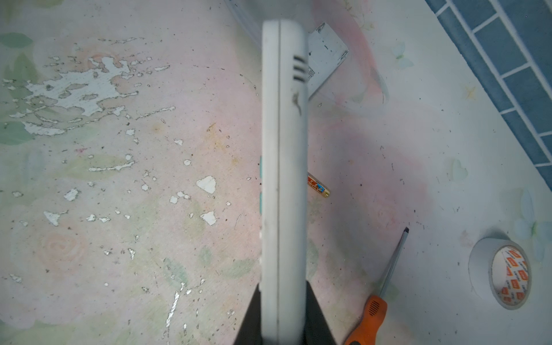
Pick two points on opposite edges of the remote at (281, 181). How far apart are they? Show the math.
Physical span ≈ 1.4 cm
Endpoints: (261, 181), (306, 182)
Apparent span = √((306 − 261)² + (182 − 181)²) = 45 px
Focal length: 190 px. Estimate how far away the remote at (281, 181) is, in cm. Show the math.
Depth = focal length × physical span / apparent span = 190 × 1.4 / 45 = 5.9 cm
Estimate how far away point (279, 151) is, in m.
0.06
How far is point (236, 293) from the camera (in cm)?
21.9
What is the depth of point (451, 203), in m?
0.31
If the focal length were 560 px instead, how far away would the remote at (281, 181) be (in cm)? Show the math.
Depth = focal length × physical span / apparent span = 560 × 1.4 / 45 = 17.4 cm
